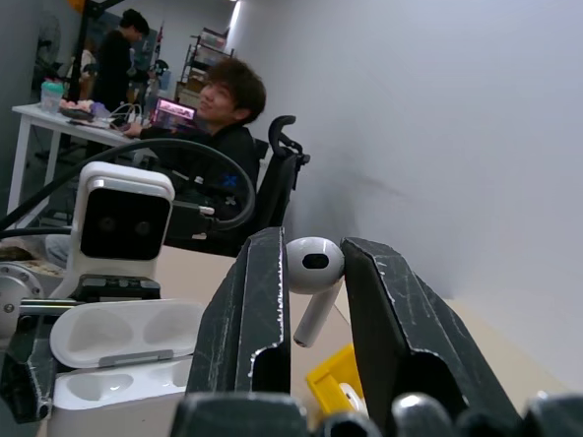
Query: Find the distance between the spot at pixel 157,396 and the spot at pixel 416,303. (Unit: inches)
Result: 3.9 inches
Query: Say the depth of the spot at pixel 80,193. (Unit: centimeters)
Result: 19.0 centimeters
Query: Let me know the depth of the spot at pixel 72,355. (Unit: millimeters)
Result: 124 millimeters
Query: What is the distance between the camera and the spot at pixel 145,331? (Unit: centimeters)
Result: 13.7 centimeters
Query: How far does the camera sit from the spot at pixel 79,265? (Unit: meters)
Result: 0.200 meters
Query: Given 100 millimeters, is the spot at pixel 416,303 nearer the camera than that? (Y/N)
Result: Y
